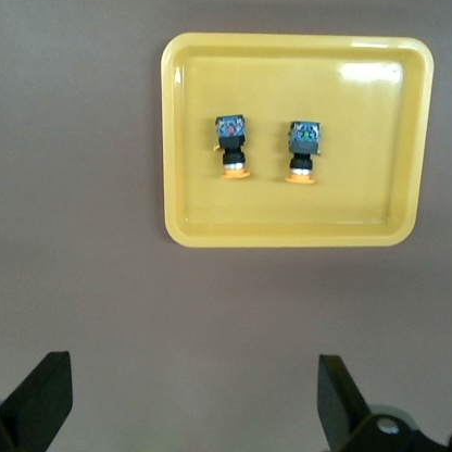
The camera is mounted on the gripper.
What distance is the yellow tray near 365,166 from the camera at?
Approximately 56.8 cm.

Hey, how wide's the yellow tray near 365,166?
Close to 33.4 cm.

